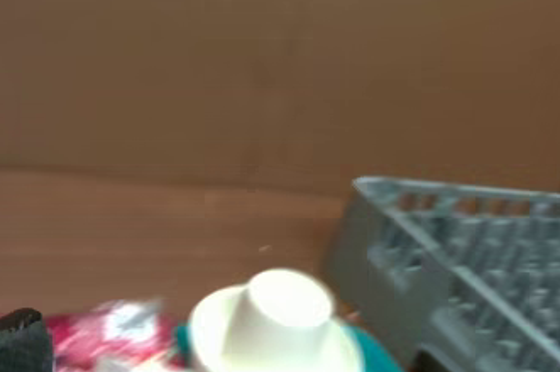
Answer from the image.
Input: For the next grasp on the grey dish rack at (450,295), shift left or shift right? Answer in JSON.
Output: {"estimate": "right"}
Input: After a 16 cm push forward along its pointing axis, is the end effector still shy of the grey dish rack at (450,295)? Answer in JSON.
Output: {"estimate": true}
